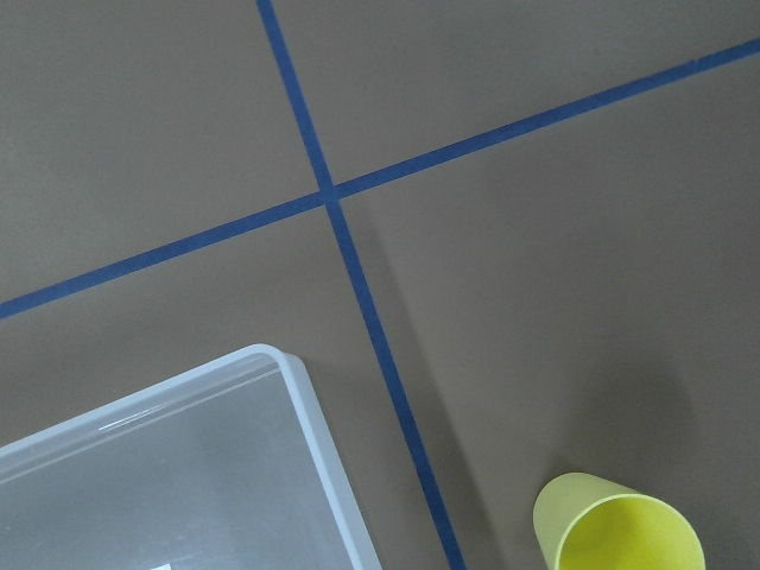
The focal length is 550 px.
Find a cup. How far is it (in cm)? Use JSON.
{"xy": [595, 523], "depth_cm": 35.6}
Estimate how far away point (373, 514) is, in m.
0.360
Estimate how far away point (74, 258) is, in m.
0.372
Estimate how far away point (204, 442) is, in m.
0.363
